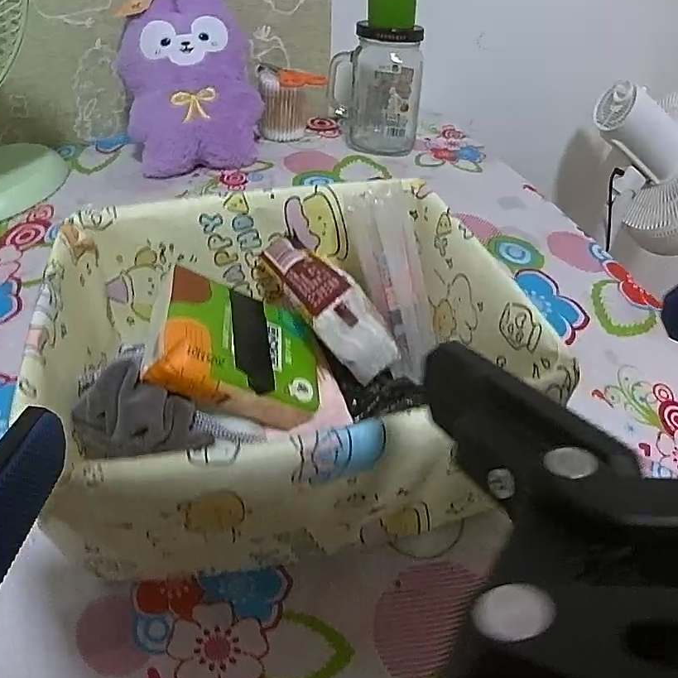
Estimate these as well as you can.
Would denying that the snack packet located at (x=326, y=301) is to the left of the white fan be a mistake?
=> Yes
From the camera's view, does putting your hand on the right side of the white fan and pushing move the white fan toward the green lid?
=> Yes
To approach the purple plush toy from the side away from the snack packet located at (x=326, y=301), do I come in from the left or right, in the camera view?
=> Left
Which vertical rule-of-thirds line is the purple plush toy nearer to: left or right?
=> Left
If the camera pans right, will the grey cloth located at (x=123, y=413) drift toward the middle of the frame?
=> No
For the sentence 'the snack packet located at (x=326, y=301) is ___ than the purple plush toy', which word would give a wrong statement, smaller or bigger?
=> Bigger
